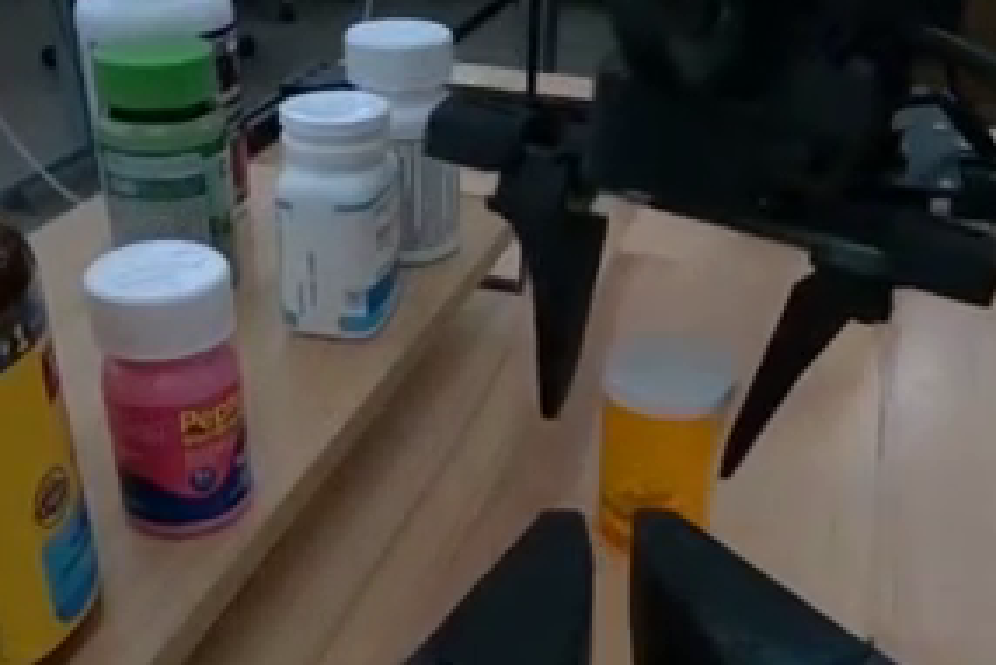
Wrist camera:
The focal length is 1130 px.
(1) If an object sitting exactly at the photo's centre swapped places with the small white bottle at <343, 172>, which way would that object move, right or left?
[a] right
[b] left
Solution: [b] left
(2) Suppose a hand passes sideways just in front of the lens, blocking the small white bottle at <343, 172> later than the pink medicine bottle at <154, 283>. From which side, right or left, did it enter?
[a] left
[b] right
Solution: [a] left
